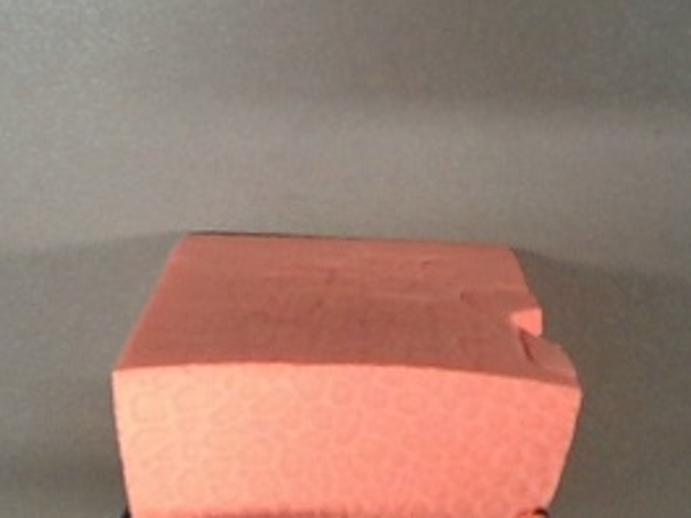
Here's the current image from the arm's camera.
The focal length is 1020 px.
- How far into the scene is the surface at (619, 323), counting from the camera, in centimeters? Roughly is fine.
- 19 centimeters
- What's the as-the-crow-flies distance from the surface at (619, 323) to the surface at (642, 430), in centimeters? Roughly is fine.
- 2 centimeters
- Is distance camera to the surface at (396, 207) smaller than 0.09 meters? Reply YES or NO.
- NO
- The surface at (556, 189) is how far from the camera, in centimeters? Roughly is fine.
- 18 centimeters
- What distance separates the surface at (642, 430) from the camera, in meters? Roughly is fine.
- 0.20 meters
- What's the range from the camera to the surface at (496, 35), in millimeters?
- 175 millimeters
